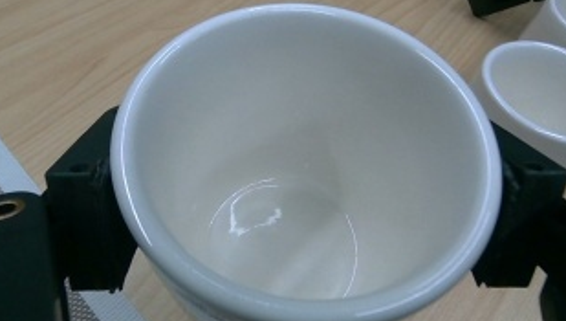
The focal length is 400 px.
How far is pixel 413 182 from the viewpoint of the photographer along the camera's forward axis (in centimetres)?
9.7

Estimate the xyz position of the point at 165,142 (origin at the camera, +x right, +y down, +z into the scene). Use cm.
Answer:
(-2.7, -0.4, 9.0)

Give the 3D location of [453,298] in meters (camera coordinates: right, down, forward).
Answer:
(0.081, 0.066, 0.198)

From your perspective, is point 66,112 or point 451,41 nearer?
point 66,112

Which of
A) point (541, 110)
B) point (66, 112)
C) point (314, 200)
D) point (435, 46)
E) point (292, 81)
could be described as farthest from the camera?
point (435, 46)

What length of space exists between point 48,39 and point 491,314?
1.056 ft

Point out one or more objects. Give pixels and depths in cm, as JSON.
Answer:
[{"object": "white cup", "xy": [304, 175], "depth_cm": 12.4}]

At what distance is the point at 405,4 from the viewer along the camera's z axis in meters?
0.329

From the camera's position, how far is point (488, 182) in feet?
0.251

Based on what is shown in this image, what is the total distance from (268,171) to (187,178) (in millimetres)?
29

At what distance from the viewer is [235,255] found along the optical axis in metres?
0.114

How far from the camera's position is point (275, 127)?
11.2 cm

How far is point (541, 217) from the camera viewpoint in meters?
0.080

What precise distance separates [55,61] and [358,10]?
0.759ft

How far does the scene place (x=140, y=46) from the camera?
27.6 centimetres

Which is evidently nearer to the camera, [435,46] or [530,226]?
[530,226]

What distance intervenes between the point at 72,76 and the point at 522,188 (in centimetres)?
26.6

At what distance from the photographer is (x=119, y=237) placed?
7.8cm
